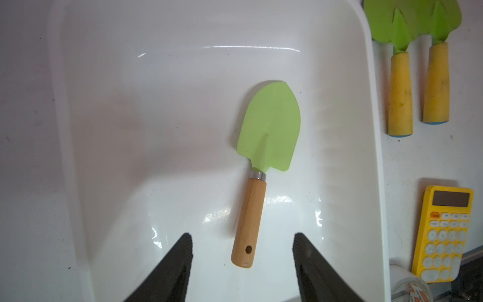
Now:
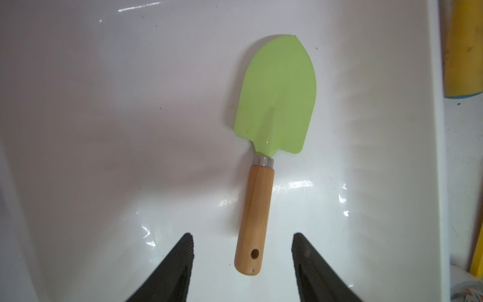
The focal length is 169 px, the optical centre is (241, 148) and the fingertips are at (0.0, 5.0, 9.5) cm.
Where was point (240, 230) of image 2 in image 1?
[237, 230]
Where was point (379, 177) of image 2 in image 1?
[343, 192]
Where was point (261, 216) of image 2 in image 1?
[255, 218]
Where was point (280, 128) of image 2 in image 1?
[272, 151]
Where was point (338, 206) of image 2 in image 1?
[314, 216]
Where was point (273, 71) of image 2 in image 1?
[268, 107]
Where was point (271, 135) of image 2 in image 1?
[264, 155]
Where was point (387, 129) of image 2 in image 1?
[348, 156]
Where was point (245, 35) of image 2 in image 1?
[249, 78]
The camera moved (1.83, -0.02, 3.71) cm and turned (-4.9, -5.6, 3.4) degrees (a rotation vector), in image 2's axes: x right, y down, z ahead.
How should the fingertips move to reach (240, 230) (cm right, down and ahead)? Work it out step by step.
Match in image 1: (237, 230)
Lens distortion: small
With the camera's turn undone = (237, 230) rotated by (4.9, 5.6, -3.4) degrees = (258, 213)
Parallax in x = 258 − 240 = 18 px
Pixels from centre = 258 − 241 = 17 px
Depth = (focal length × move right − pixels from centre × move ahead) ÷ parallax = (169 × 1.83 − 17 × 3.71) ÷ 18 = (309.27 − 63.07) ÷ 18 = 246.2 ÷ 18 = 13.7 cm
Right of the camera ≈ -0.1 cm
Down from the camera ≈ 6.2 cm
Offset = (right, down, depth) − fingertips = (-0.1, 6.2, 13.7) − (0.0, 5.0, 9.5) = (-0.1, 1.2, 4.2) cm
Would the fingertips close on that exact spot? no
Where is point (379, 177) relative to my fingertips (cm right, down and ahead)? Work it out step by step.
Match in image 1: (343, 192)
Lens distortion: small
With the camera's turn undone = (343, 192) rotated by (4.9, 5.6, -3.4) degrees = (367, 172)
Parallax in x = 367 − 379 = -12 px
Pixels from centre = 367 − 241 = 126 px
Depth = (focal length × move right − pixels from centre × move ahead) ÷ parallax = (169 × 1.83 − 126 × 3.71) ÷ (-12) = (309.27 − 467.46) ÷ (-12) = -158.19 ÷ (-12) = 13.2 cm
Right of the camera ≈ 10.8 cm
Down from the camera ≈ 2.1 cm
Offset = (right, down, depth) − fingertips = (10.8, 2.1, 13.2) − (0.0, 5.0, 9.5) = (10.8, -2.9, 3.7) cm
Would the fingertips close on that exact spot? no
